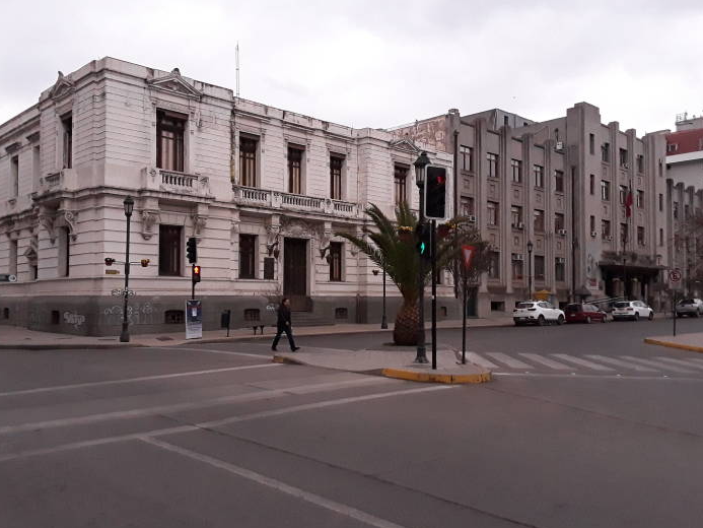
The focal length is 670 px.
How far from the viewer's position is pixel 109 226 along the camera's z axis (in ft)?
89.4

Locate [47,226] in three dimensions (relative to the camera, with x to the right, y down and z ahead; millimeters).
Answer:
(-13645, -1659, 29712)

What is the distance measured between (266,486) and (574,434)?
14.3ft

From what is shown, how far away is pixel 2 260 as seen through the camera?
36.4 meters

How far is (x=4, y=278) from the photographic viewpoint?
25733 millimetres

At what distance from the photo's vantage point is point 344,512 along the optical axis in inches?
215

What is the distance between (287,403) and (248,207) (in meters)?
22.4

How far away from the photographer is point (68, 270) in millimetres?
29755

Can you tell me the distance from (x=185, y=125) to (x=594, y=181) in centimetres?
4021

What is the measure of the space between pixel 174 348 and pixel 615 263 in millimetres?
46807

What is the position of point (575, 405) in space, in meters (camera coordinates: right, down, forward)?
(3.56, 2.25, 10.83)

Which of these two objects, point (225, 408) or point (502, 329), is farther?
point (502, 329)

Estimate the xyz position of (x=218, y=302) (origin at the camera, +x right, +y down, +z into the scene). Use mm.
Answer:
(-6163, 1762, 31002)

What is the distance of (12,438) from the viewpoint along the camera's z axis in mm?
8125

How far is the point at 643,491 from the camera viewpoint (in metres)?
6.15

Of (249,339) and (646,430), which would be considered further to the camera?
(249,339)

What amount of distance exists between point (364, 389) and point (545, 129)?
5155 cm

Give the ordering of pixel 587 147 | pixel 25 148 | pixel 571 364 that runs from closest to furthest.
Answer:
pixel 571 364
pixel 25 148
pixel 587 147

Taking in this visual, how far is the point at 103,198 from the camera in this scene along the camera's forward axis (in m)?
27.1

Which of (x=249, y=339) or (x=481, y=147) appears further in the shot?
(x=481, y=147)

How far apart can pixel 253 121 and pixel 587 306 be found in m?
26.6

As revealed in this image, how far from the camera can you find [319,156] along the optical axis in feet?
120

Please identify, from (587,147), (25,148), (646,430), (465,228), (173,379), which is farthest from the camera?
(587,147)
